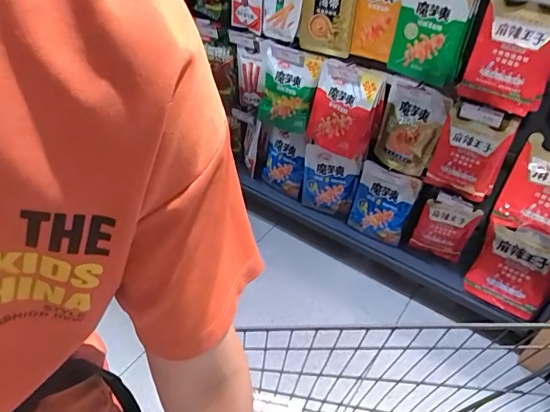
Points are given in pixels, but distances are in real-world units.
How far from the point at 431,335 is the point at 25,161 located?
559 mm

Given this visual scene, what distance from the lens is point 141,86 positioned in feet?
0.63

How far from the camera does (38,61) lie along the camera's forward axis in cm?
17.9

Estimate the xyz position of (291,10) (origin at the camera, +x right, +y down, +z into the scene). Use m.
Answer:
(0.050, -0.591, 1.299)

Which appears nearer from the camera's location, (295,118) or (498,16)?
(498,16)

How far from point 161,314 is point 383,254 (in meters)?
1.25

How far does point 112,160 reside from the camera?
20.2cm

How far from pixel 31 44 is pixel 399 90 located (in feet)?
3.86

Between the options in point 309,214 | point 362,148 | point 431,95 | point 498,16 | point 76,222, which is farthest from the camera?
point 309,214

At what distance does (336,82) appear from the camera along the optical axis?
1332mm

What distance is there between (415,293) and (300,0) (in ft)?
3.29

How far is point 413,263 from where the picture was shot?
4.710ft

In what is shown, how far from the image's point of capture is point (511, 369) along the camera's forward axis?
24.57 inches

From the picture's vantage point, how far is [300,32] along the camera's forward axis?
1326 mm

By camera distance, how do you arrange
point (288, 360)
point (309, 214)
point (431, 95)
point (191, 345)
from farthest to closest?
point (309, 214)
point (431, 95)
point (288, 360)
point (191, 345)

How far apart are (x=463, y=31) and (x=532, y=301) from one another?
32.49 inches

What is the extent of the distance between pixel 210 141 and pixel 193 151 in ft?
0.04

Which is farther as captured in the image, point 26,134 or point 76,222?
point 76,222

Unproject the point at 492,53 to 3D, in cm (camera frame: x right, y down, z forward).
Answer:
(52.8, -37.1, 104.4)

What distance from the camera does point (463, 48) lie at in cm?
108.1

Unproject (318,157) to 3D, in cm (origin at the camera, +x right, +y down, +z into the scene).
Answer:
(15.1, -16.8, 149.9)

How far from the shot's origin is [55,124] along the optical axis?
189 mm

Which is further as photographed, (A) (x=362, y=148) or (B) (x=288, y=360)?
(A) (x=362, y=148)
